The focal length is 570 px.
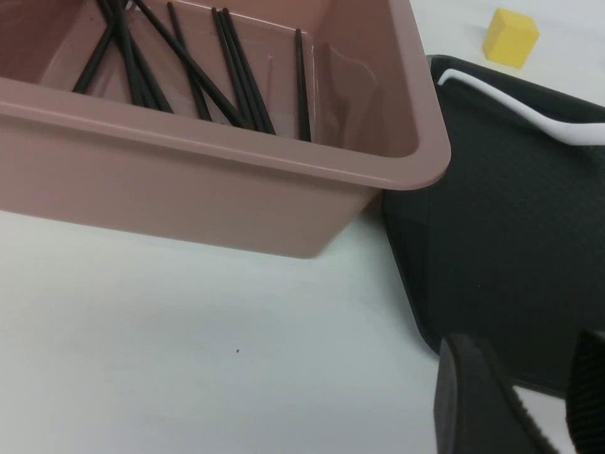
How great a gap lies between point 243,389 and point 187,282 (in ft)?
0.22

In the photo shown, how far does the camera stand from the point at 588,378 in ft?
0.35

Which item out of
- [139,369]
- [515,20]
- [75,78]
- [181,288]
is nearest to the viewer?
[139,369]

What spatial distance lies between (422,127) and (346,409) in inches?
5.47

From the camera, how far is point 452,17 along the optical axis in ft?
1.98

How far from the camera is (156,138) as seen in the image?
0.735ft

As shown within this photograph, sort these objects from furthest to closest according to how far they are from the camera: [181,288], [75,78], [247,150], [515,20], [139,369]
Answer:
[515,20] > [75,78] > [181,288] > [139,369] > [247,150]

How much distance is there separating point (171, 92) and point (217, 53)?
0.07m

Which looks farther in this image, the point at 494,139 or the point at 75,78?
the point at 494,139

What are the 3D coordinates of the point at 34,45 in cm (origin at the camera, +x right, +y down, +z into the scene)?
(-17.6, -11.9, 38.0)

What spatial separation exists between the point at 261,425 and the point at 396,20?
0.24 meters

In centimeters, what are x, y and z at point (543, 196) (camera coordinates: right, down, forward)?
(17.5, -2.2, 41.3)

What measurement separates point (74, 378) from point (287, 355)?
0.10 m

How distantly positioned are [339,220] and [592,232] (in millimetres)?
215

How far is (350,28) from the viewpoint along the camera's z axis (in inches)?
16.31

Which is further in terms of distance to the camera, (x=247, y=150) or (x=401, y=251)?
(x=401, y=251)

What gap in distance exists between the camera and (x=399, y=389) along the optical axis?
286mm

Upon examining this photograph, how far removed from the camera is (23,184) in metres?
0.28

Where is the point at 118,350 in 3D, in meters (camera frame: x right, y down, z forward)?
(-0.086, 0.058, 0.267)

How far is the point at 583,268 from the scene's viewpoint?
369mm

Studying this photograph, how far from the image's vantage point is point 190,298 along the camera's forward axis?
29.6 centimetres

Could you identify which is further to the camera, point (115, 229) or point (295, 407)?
point (115, 229)

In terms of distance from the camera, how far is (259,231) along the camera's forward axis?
0.990ft
